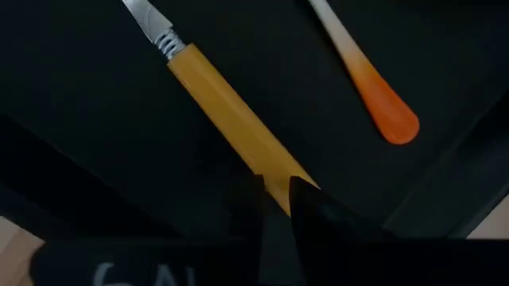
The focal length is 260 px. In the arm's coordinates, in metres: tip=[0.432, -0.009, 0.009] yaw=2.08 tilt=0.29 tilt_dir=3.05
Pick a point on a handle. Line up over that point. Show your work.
Handle: pixel (266, 156)
Where the gripper would land: (280, 190)
Offset right in the image ~ -0.007 m
Offset up in the image ~ 0.016 m
Image right, in the arm's axes = (cos(yaw), sin(yaw)) = (cos(2.08), sin(2.08)) = (-0.487, 0.873)
Image up, in the arm's axes = (-sin(yaw), cos(yaw)) = (-0.873, -0.487)
Move = offset right * image right + offset up * image up = -0.007 * (-0.487, 0.873) + 0.016 * (-0.873, -0.487) = (-0.011, -0.014) m
New position = tip + move = (0.432, -0.009) + (-0.011, -0.014) = (0.421, -0.023) m
Length of the move = sqrt((-0.011)**2 + (-0.014)**2) = 0.018 m
Already lined up (within 0.02 m)? 0.018 < 0.02, so yes
